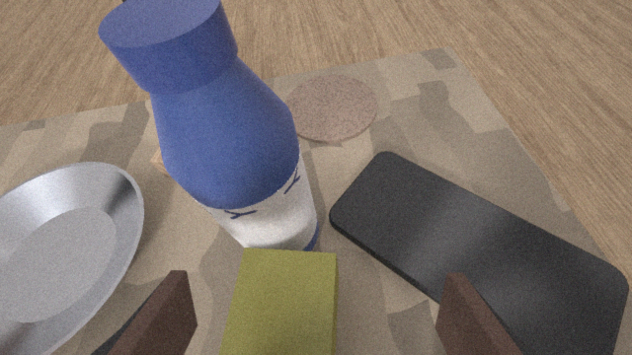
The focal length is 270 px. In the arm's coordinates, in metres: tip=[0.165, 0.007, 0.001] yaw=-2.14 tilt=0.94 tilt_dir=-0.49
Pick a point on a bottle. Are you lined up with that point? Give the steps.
Bottle: pixel (216, 120)
Going straight down, the gripper lands at: (323, 309)
Error right in the picture ≈ -0.024 m
Error up in the picture ≈ 0.042 m
Picture right, in the arm's axes = (cos(yaw), sin(yaw)) = (cos(-2.14), sin(-2.14)) = (-0.539, -0.842)
Picture up, in the arm's axes = (-sin(yaw), cos(yaw)) = (0.842, -0.539)
Move = error right × picture right + error up × picture up = -0.024 × (-0.539, -0.842) + 0.042 × (0.842, -0.539) = (0.048, -0.002) m
Goal = tip + move = (0.165, 0.007) + (0.048, -0.002) = (0.213, 0.005) m
Distance to move = √(0.048² + (-0.002)²) = 0.048 m
Lined up (within 0.02 m)? 0.048 ≥ 0.02, so no
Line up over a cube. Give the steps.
Cube: pixel (283, 304)
Going straight down, the gripper lands at: (323, 309)
Error right in the picture ≈ -0.017 m
Error up in the picture ≈ 0.003 m
Picture right, in the arm's axes = (cos(yaw), sin(yaw)) = (cos(-2.14), sin(-2.14)) = (-0.539, -0.842)
Picture up, in the arm's axes = (-sin(yaw), cos(yaw)) = (0.842, -0.539)
Move = error right × picture right + error up × picture up = -0.017 × (-0.539, -0.842) + 0.003 × (0.842, -0.539) = (0.012, 0.013) m
Goal = tip + move = (0.165, 0.007) + (0.012, 0.013) = (0.177, 0.020) m
Distance to move = √(0.012² + 0.013²) = 0.018 m
Already lined up (within 0.02 m)? 0.018 < 0.02, so yes
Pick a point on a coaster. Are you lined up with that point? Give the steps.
Coaster: pixel (332, 108)
Going straight down, the gripper lands at: (323, 309)
Error right in the picture ≈ 0.006 m
Error up in the picture ≈ 0.169 m
Picture right, in the arm's axes = (cos(yaw), sin(yaw)) = (cos(-2.14), sin(-2.14)) = (-0.539, -0.842)
Picture up, in the arm's axes = (-sin(yaw), cos(yaw)) = (0.842, -0.539)
Move = error right × picture right + error up × picture up = 0.006 × (-0.539, -0.842) + 0.169 × (0.842, -0.539) = (0.139, -0.096) m
Goal = tip + move = (0.165, 0.007) + (0.139, -0.096) = (0.304, -0.089) m
Distance to move = √(0.139² + (-0.096)²) = 0.169 m
Lined up (within 0.02 m)? 0.169 ≥ 0.02, so no
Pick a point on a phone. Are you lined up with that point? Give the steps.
Phone: pixel (489, 250)
Going straight down, the gripper lands at: (323, 309)
Error right in the picture ≈ 0.096 m
Error up in the picture ≈ 0.035 m
Picture right, in the arm's axes = (cos(yaw), sin(yaw)) = (cos(-2.14), sin(-2.14)) = (-0.539, -0.842)
Picture up, in the arm's axes = (-sin(yaw), cos(yaw)) = (0.842, -0.539)
Move = error right × picture right + error up × picture up = 0.096 × (-0.539, -0.842) + 0.035 × (0.842, -0.539) = (-0.022, -0.100) m
Goal = tip + move = (0.165, 0.007) + (-0.022, -0.100) = (0.143, -0.093) m
Distance to move = √((-0.022)² + (-0.100)²) = 0.102 m
Lined up (within 0.02 m)? 0.102 ≥ 0.02, so no
